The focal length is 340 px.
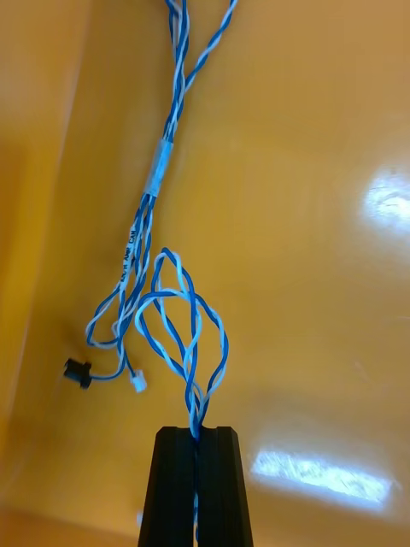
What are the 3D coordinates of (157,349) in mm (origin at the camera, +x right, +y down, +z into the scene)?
(-17, 32, 142)

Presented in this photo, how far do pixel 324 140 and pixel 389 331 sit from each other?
0.082 metres

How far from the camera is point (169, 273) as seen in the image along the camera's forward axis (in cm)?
13.4

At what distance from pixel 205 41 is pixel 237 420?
0.151m

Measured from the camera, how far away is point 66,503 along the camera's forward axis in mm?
163

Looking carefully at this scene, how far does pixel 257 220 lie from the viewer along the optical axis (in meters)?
0.129

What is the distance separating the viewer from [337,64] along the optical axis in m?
0.117

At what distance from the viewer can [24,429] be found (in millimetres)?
153

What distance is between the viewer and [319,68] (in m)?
0.117

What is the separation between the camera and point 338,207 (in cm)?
12.8

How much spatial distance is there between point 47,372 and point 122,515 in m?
0.084

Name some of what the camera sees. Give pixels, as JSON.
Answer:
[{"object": "blue-and-white cable", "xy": [196, 323]}]

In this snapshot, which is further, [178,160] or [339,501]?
[339,501]

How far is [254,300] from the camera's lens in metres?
0.137

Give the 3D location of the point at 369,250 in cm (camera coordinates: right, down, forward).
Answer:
(6.8, -0.9, 13.2)

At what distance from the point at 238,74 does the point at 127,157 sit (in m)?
0.049

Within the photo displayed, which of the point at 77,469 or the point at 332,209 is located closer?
the point at 332,209
